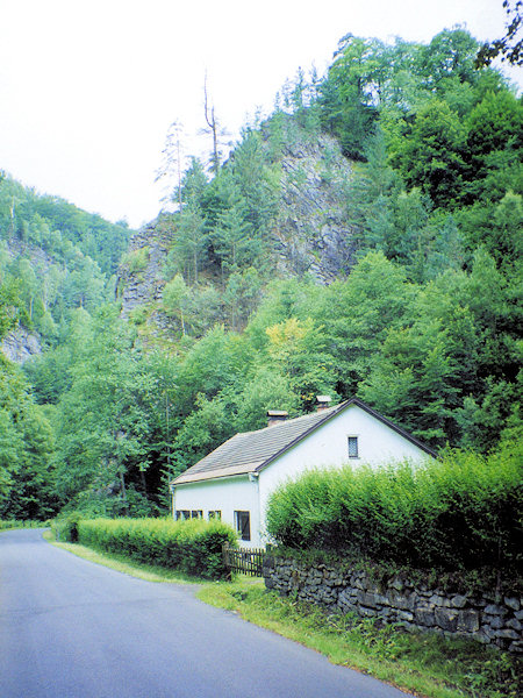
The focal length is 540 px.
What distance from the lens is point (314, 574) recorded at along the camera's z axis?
1043 centimetres

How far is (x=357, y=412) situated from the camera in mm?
21938

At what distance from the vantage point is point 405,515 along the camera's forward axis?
8.11m

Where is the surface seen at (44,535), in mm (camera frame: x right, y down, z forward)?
(-17963, 15459, 44594)

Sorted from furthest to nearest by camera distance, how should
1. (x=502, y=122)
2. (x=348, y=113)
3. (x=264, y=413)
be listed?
1. (x=348, y=113)
2. (x=502, y=122)
3. (x=264, y=413)

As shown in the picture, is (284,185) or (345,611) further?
(284,185)

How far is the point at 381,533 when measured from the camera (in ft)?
28.2

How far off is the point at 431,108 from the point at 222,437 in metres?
34.9

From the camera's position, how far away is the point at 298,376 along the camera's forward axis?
119ft

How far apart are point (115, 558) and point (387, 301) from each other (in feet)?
76.9

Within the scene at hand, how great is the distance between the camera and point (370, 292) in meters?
37.9

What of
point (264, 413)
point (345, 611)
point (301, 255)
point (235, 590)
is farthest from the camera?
point (301, 255)

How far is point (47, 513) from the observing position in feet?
212

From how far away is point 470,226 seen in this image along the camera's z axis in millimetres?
41000

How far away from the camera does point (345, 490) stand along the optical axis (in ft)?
32.1

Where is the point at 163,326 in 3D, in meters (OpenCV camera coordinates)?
(-9.31, -2.15, 51.03)

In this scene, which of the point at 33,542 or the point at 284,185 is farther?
the point at 284,185

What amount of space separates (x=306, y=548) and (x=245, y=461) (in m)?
11.4

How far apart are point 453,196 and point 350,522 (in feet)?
147

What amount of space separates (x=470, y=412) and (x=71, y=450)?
1140 inches

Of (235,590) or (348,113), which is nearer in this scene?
(235,590)

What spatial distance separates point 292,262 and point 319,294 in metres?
13.1

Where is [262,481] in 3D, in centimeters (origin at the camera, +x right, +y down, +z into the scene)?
(2, 485, 1977)
